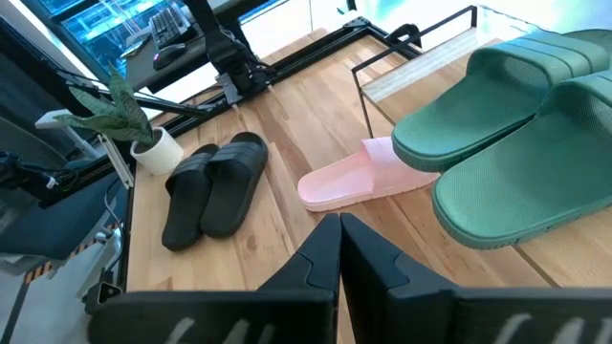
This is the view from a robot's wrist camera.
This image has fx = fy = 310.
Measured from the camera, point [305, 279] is 0.062 metres away.
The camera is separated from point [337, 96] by 0.720 metres.
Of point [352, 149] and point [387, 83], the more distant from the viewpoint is point [352, 149].
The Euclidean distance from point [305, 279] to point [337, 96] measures 0.690 metres.
